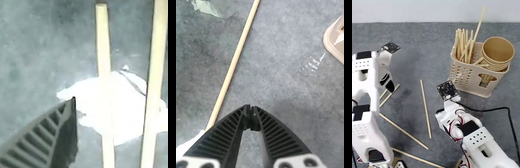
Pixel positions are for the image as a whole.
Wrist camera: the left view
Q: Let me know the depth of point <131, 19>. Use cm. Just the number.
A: 13.9
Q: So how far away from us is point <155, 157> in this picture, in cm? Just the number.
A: 16.8
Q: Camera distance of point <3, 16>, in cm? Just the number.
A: 14.3
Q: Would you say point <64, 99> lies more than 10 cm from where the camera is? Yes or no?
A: Yes
